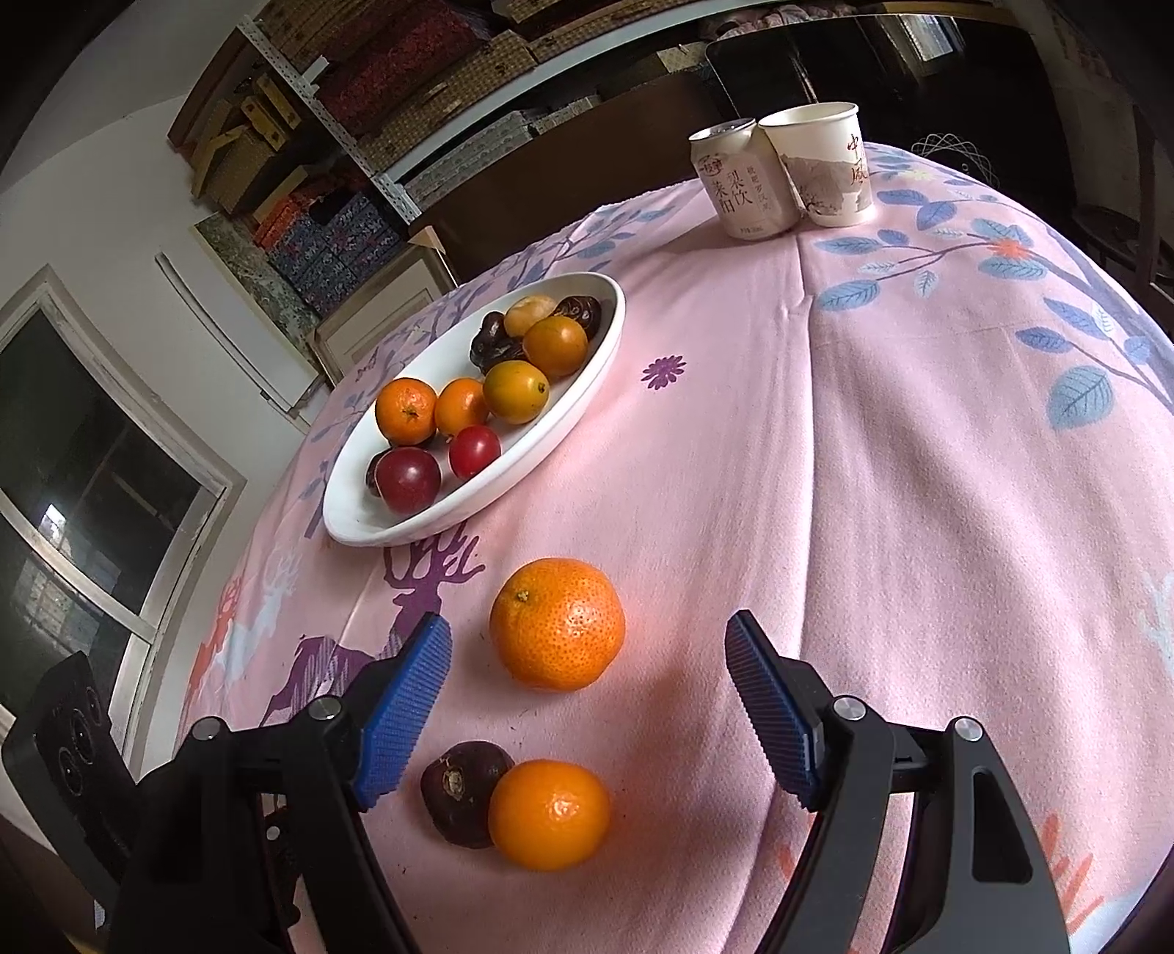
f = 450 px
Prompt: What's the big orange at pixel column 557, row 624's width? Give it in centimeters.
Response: 4.3

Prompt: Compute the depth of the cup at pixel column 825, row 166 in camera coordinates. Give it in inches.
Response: 7.8

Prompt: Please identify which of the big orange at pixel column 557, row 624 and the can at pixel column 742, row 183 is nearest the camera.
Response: big orange

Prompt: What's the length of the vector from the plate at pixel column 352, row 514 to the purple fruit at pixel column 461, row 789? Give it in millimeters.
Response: 221

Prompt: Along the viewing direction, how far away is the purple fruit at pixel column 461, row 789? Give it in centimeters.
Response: 12.7

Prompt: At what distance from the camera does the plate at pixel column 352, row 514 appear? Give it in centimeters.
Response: 28.8

